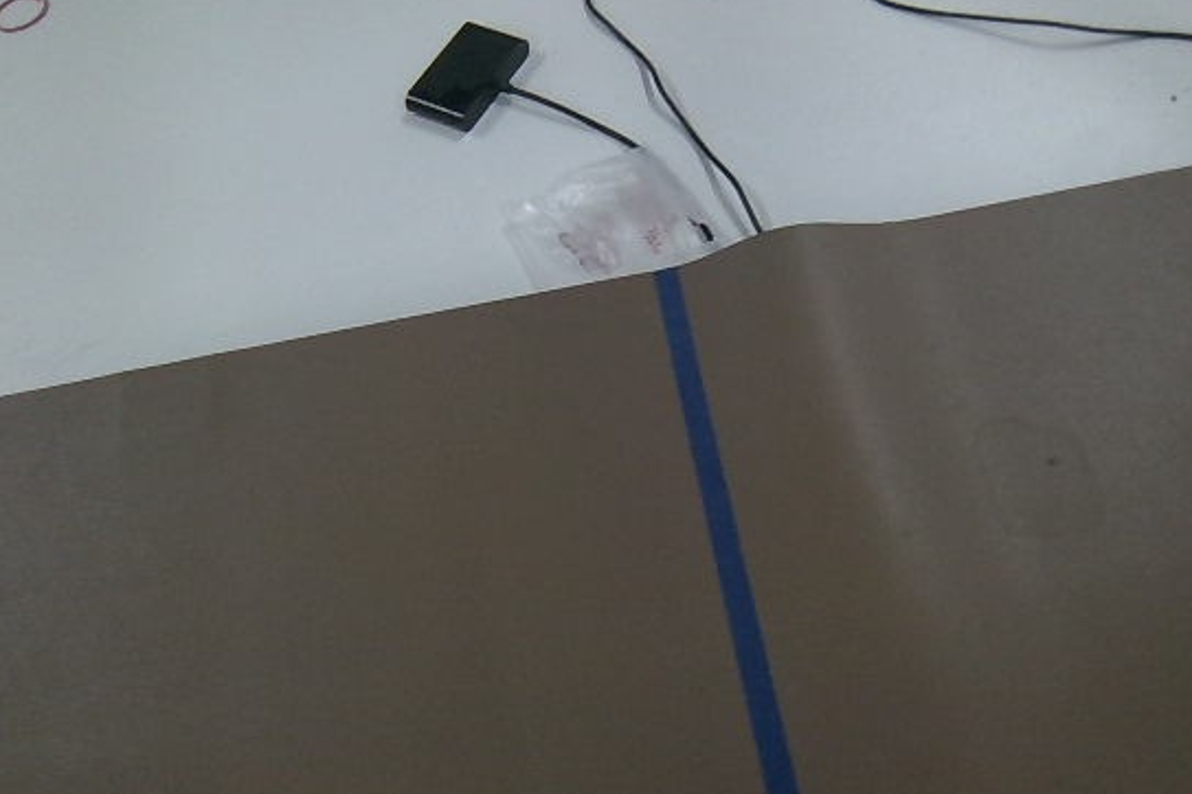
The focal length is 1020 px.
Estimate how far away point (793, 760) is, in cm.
33.0
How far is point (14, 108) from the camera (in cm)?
65.9
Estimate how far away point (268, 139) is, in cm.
61.9
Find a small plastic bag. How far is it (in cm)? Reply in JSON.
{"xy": [613, 218], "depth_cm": 56.0}
